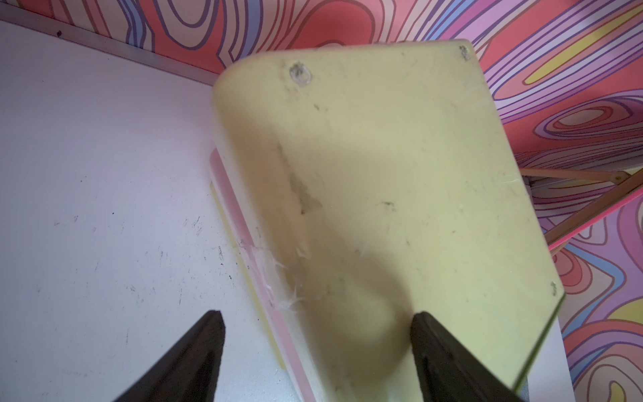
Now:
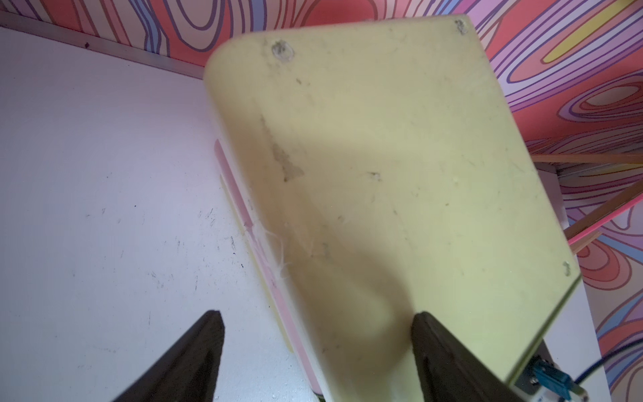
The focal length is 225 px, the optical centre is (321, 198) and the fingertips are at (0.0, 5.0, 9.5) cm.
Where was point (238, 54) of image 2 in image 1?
[254, 75]
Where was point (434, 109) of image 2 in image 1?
[441, 132]
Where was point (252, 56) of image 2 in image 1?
[269, 79]
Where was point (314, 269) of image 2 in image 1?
[330, 307]
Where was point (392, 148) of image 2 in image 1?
[403, 173]
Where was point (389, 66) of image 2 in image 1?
[400, 89]
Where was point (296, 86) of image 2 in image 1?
[313, 112]
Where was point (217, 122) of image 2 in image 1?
[225, 143]
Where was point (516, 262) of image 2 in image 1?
[513, 283]
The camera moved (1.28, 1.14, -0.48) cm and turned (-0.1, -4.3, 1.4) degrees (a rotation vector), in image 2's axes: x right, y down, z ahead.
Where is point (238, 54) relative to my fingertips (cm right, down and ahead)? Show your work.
Same point in image 1: (254, 75)
Lens distortion: small
Without the rotation = (254, 75) rotated by (0.1, 4.3, -1.4) degrees = (269, 78)
Disparity in x = 269 - 238 = 31 px
Pixels from centre = 269 - 321 = -52 px
Depth = (focal length * move right - pixels from centre * move ahead) / disparity = (225 * 1.28 - (-52) * (-0.48)) / 31 = (288 - 24.96) / 31 = 263.04 / 31 = 8.5 cm
Right of the camera: about -3.1 cm
Down from the camera: about -5.1 cm
Offset = (right, down, depth) - fingertips = (-3.1, -5.1, 8.5) - (0.0, 5.0, 9.5) = (-3.1, -10.1, -1.0) cm
If I closed now, would that point be between the fingertips? no
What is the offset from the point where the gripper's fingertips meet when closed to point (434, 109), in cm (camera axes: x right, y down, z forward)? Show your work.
Same point in image 1: (441, 132)
Lens distortion: small
Without the rotation = (441, 132) rotated by (0.1, 4.3, -1.4) degrees = (462, 125)
Disparity in x = 462 - 434 = 28 px
Pixels from centre = 462 - 321 = 141 px
Depth = (focal length * move right - pixels from centre * move ahead) / disparity = (225 * 1.28 - 141 * (-0.48)) / 28 = (288 - (-67.68)) / 28 = 355.68 / 28 = 12.7 cm
Right of the camera: about 6.4 cm
Down from the camera: about -4.7 cm
Offset = (right, down, depth) - fingertips = (6.4, -4.7, 12.7) - (0.0, 5.0, 9.5) = (6.4, -9.7, 3.2) cm
If I closed now, would that point be between the fingertips? no
